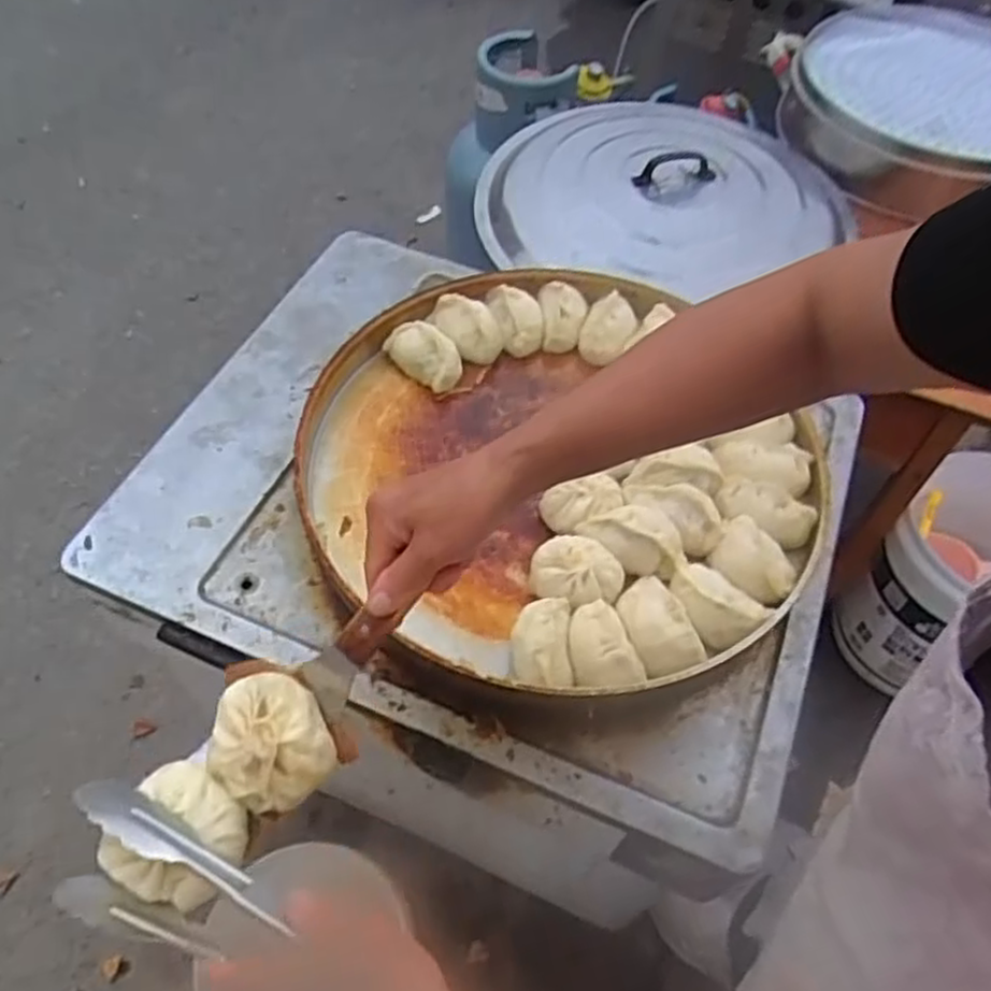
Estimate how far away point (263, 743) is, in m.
0.502
